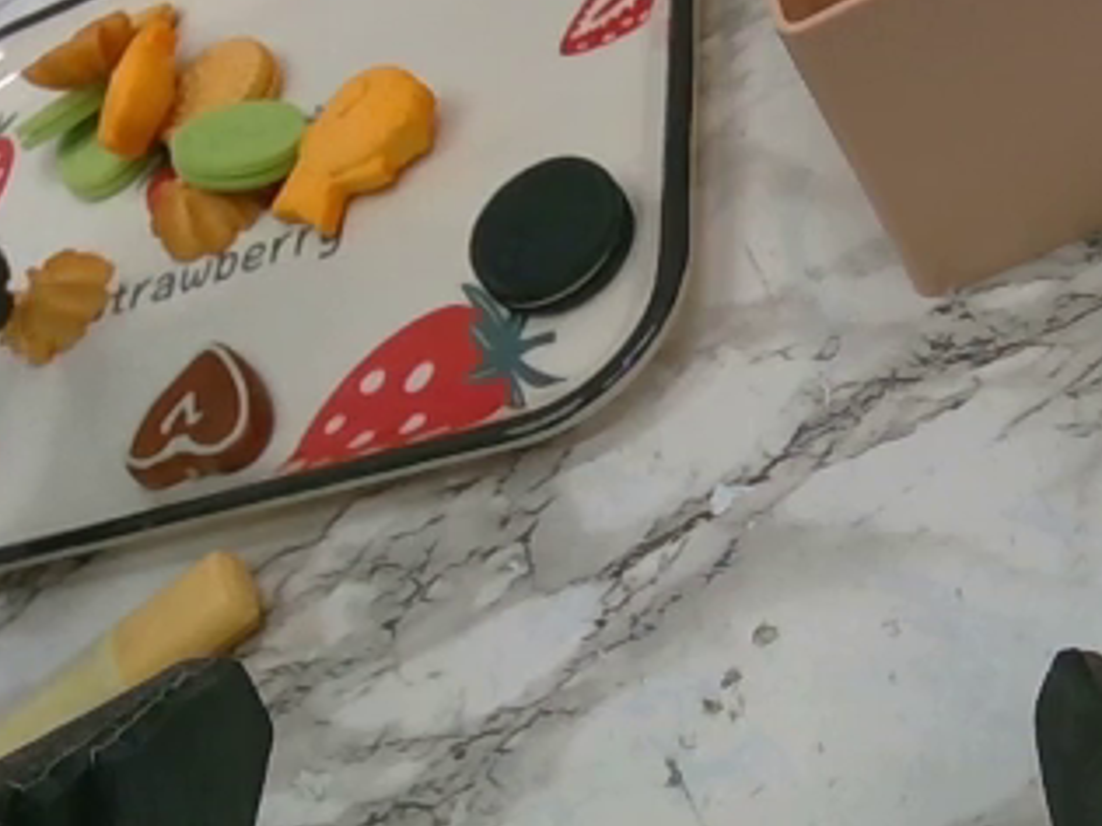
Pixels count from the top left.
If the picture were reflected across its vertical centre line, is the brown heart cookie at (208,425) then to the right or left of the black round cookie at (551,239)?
Right
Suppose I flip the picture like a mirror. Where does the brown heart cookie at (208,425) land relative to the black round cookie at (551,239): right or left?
Right
